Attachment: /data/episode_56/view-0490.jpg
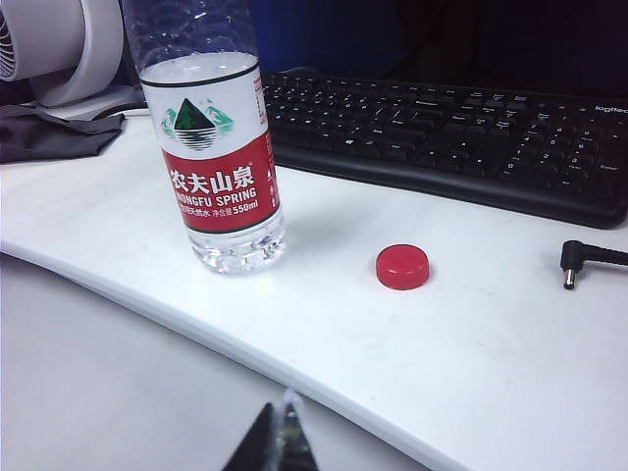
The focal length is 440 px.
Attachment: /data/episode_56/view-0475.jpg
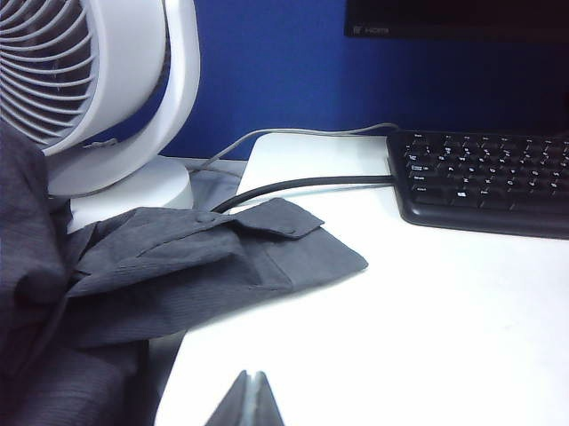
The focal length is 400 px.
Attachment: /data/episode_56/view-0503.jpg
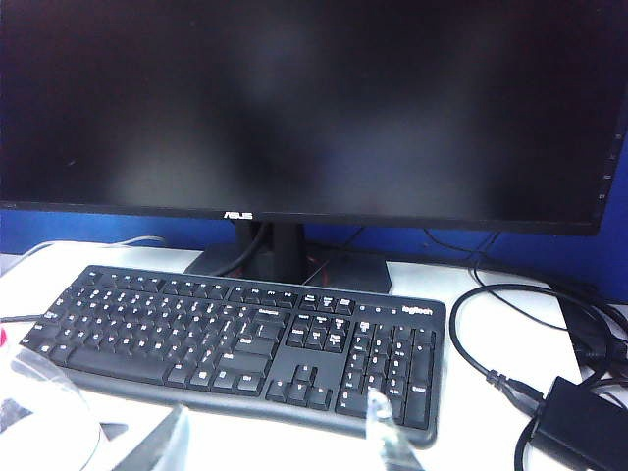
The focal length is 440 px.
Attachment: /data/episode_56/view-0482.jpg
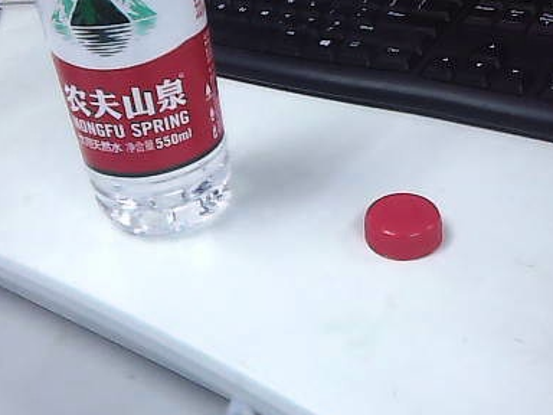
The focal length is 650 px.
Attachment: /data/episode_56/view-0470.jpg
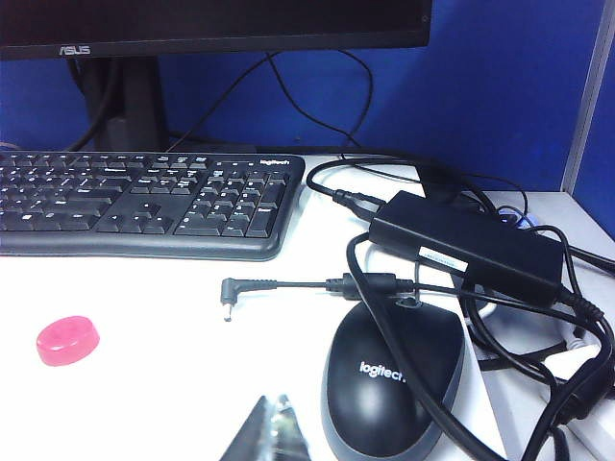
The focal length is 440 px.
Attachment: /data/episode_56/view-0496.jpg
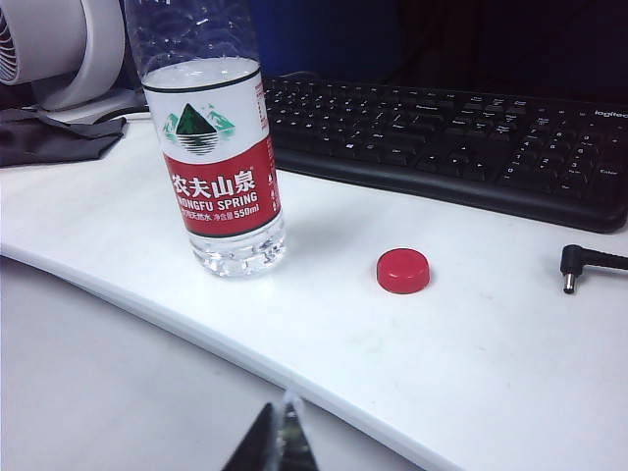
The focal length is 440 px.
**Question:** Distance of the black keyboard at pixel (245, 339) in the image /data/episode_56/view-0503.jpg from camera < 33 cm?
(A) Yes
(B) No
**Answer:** (B)

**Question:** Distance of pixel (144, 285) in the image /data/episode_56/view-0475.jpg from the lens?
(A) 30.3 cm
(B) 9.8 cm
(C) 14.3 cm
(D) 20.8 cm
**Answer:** (D)

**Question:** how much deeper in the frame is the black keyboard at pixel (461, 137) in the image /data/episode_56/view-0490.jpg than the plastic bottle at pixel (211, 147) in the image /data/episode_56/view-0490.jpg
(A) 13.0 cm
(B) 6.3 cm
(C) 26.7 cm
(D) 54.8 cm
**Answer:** (A)

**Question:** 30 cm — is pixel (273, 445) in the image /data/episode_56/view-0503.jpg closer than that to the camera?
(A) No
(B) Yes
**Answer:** (A)

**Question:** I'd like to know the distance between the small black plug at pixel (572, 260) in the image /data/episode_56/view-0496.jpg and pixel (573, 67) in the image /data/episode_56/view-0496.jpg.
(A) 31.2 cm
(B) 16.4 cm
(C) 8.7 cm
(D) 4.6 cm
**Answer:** (A)

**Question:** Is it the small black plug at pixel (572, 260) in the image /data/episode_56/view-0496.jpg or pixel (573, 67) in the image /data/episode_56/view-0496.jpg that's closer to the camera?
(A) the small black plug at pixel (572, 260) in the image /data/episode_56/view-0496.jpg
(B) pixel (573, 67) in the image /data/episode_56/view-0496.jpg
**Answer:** (A)

